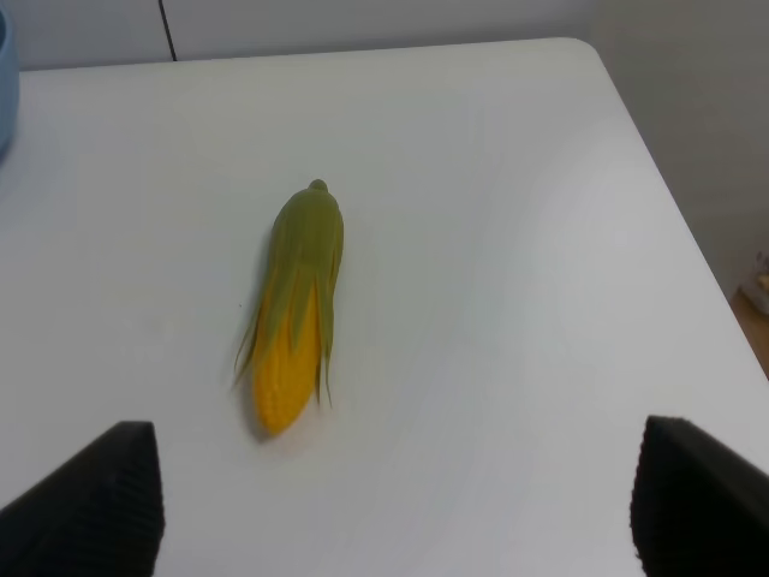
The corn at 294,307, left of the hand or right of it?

left

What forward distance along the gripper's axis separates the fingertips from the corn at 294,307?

approx. 0.296 m

